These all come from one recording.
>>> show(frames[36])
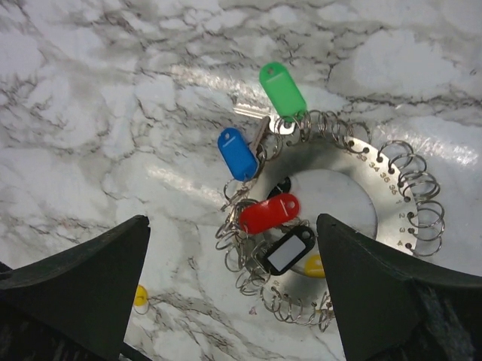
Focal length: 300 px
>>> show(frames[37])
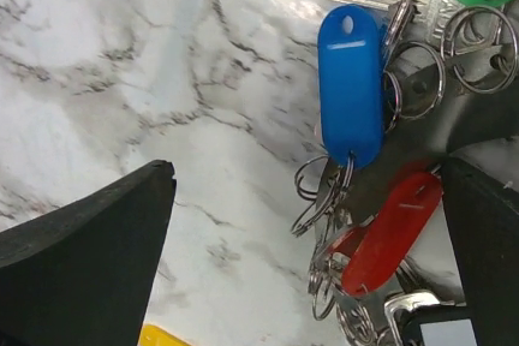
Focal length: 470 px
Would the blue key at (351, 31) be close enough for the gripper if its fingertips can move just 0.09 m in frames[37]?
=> yes
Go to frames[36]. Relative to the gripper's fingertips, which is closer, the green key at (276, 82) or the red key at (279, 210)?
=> the red key
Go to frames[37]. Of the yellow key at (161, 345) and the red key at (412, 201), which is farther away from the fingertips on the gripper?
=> the yellow key
